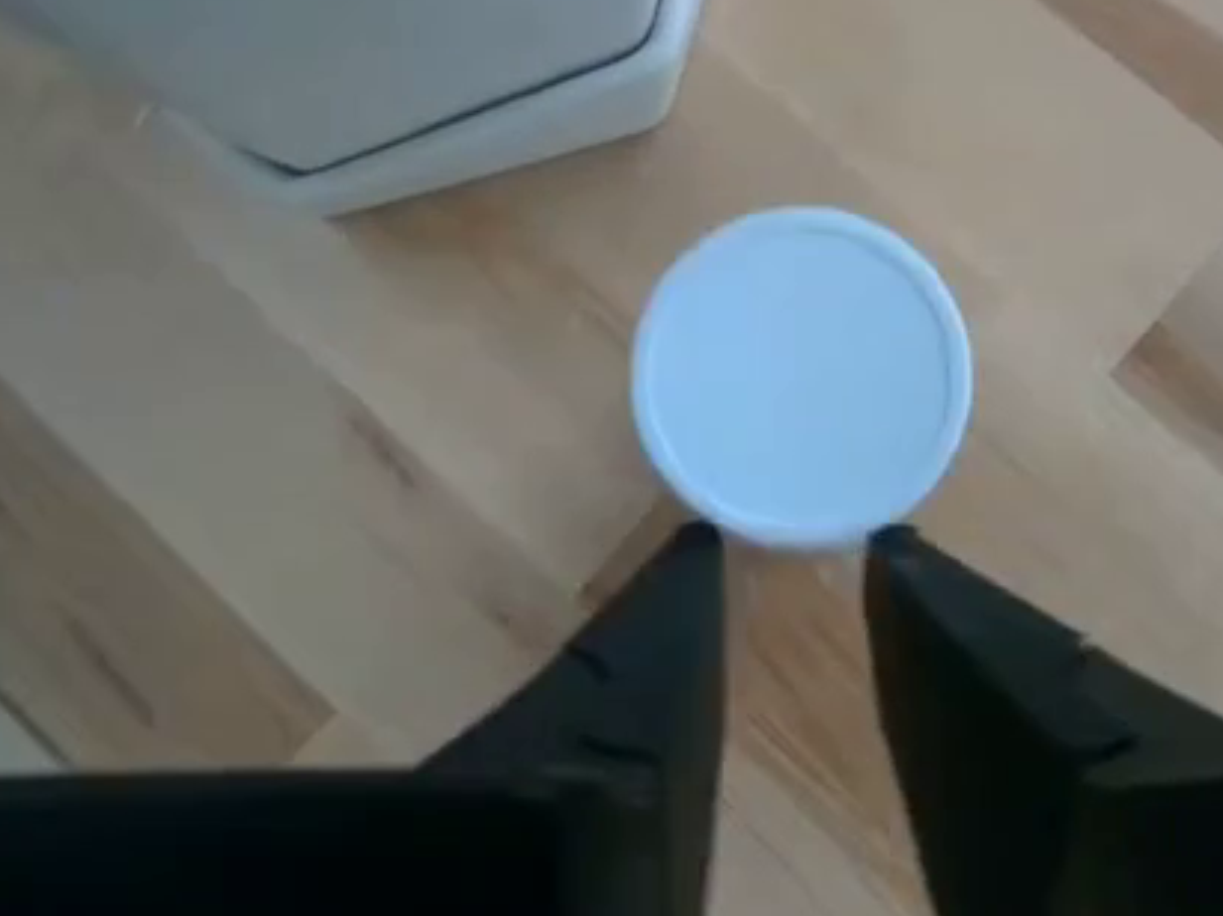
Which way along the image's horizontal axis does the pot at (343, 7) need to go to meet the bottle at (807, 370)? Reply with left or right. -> right
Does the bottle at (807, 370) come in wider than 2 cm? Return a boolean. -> true
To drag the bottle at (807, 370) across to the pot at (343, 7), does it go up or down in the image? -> up
